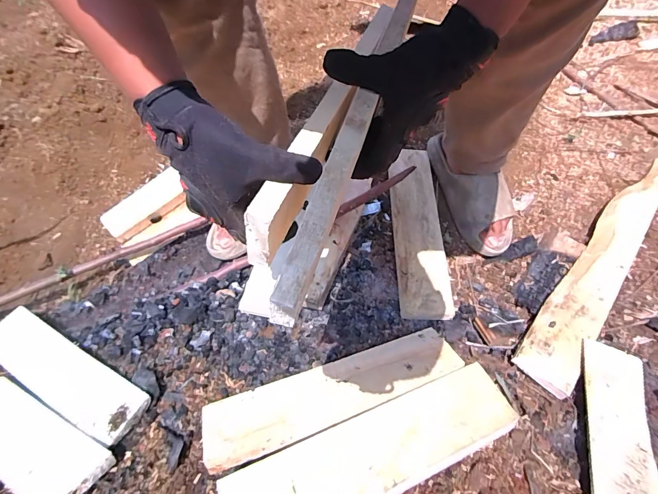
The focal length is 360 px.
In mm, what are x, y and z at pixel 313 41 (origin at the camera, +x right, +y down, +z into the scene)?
(-52, -700, 1206)

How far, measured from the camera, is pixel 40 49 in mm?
1024

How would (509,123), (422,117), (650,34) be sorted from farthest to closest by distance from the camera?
(650,34) → (509,123) → (422,117)

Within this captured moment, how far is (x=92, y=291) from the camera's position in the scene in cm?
77.3

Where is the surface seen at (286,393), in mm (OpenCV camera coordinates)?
(-62, 218, 539)

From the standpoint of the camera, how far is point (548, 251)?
0.72 meters

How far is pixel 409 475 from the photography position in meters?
0.44

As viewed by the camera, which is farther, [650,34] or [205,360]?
[650,34]

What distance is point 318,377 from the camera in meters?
0.55

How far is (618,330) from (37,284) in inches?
43.95

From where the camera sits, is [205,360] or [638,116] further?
[638,116]

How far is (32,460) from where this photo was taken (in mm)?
526

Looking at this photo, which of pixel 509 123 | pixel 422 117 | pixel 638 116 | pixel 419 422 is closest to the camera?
pixel 422 117

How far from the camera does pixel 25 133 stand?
89.5cm

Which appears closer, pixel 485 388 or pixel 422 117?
pixel 422 117

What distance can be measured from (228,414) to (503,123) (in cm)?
62.0

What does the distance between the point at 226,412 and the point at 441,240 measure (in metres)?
0.47

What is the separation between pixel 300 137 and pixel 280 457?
0.39 meters

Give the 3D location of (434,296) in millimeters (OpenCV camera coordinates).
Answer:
(188, 87, 631)

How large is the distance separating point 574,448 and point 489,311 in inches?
9.10

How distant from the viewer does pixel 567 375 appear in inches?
22.45

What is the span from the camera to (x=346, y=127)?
0.31 meters

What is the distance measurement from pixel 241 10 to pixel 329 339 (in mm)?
514
